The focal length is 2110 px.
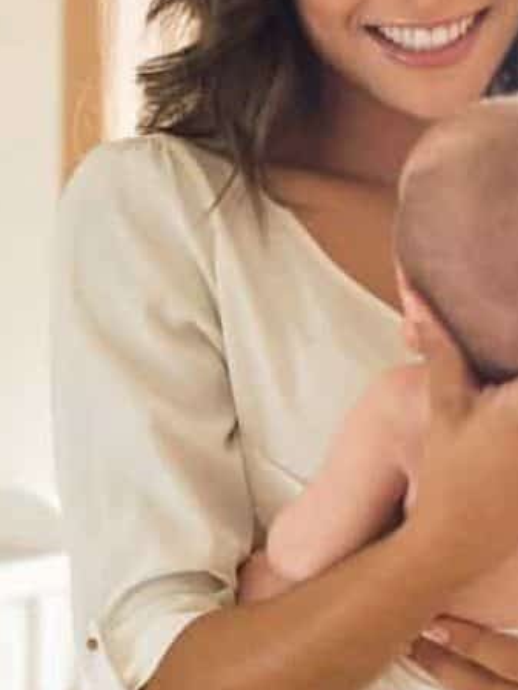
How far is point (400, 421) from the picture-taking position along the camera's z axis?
1.12 metres

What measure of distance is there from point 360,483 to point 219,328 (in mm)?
163

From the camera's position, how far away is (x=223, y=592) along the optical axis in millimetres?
1173

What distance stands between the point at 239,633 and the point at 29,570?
5.81 ft

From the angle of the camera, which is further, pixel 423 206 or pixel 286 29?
pixel 286 29

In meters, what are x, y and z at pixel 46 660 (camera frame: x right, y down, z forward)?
(-0.29, 0.43, 2.89)

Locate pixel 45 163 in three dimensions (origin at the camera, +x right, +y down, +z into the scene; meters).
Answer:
(-0.35, -0.30, 3.48)

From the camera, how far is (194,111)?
4.37ft

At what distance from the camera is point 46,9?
3452 mm

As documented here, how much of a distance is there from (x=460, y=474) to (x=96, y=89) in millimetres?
2175

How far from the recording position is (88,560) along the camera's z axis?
1200mm

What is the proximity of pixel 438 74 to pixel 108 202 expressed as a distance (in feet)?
0.70

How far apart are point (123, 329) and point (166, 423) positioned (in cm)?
7

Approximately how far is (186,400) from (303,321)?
9 centimetres

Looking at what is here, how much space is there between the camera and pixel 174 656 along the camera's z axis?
3.66ft

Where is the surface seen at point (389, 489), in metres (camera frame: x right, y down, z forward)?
(0.07, 0.08, 1.13)

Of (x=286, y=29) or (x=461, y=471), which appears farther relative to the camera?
(x=286, y=29)

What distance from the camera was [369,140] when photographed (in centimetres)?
137

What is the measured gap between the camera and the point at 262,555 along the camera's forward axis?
3.92 feet

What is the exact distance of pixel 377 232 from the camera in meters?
1.29

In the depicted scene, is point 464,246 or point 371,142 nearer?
point 464,246
